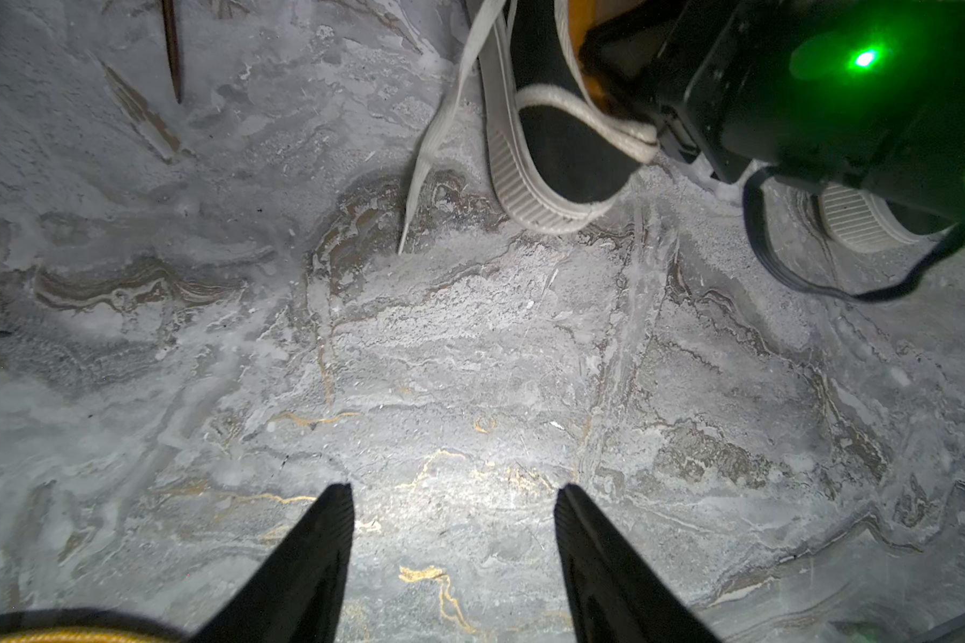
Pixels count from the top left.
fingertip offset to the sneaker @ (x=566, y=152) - Right 6 centimeters, up 7 centimeters, forward 16 centimeters.
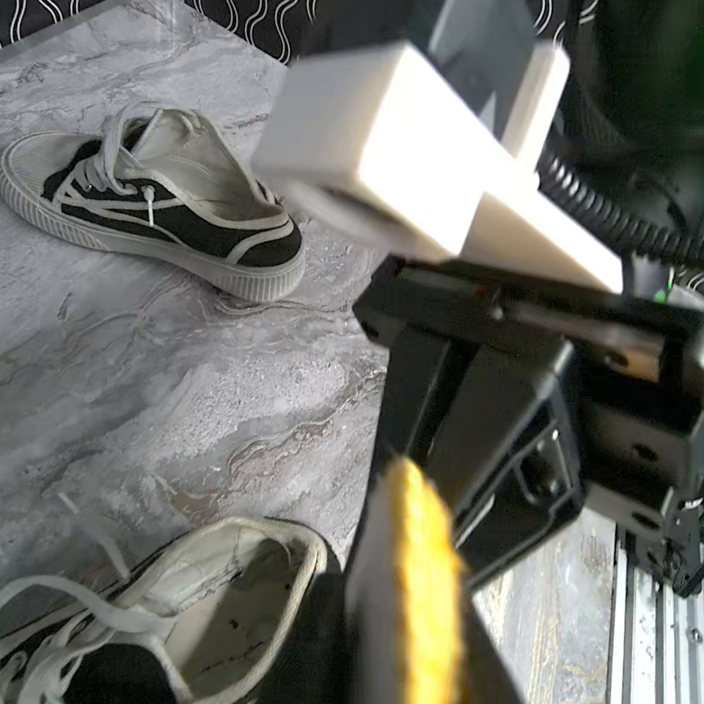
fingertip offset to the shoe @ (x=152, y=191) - Left 17 centimeters, up 1 centimeter, forward 28 centimeters.
